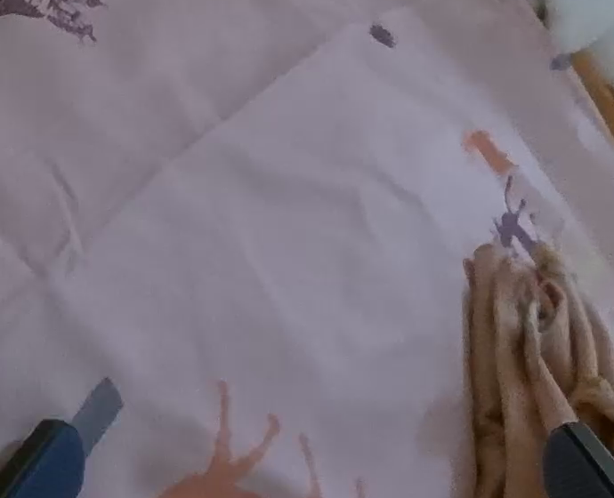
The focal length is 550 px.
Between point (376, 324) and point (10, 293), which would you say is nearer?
point (10, 293)

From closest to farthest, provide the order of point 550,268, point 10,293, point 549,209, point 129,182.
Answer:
point 10,293, point 129,182, point 550,268, point 549,209

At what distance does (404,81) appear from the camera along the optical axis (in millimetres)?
337

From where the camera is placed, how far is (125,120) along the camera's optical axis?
0.486 ft

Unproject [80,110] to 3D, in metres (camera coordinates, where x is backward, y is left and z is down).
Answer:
(-0.137, 0.061, -0.038)

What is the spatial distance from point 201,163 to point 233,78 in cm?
5.3

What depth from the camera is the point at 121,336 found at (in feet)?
0.375

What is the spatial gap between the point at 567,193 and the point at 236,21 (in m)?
0.438

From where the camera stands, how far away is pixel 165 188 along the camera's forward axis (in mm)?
146

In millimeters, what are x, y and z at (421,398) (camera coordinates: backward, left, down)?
(-180, -39, 51)

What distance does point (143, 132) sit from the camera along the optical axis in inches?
5.95

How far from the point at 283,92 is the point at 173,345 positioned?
0.131m

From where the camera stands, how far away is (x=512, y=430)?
0.169 m

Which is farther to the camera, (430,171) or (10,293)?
(430,171)

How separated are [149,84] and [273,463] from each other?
11.9 cm

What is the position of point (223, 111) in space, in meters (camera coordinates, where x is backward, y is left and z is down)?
(-0.184, 0.029, -0.047)

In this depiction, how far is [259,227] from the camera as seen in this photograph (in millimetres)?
165

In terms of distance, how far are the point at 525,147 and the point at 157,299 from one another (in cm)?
46.8

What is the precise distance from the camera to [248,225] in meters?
0.163

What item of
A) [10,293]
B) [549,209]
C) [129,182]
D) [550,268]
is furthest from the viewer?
[549,209]

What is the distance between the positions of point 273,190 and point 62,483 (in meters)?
0.117

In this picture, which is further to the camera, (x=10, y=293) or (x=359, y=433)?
(x=359, y=433)

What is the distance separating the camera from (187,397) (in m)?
0.118
